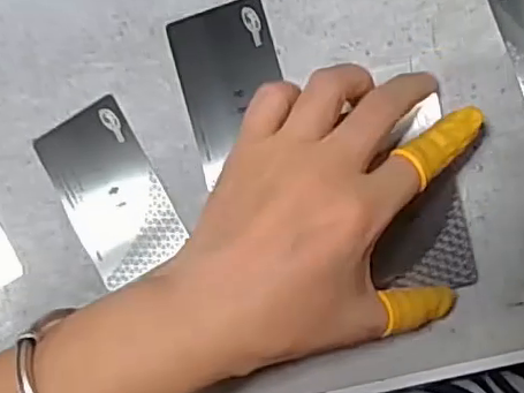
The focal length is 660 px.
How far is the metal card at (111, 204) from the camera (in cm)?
33.3
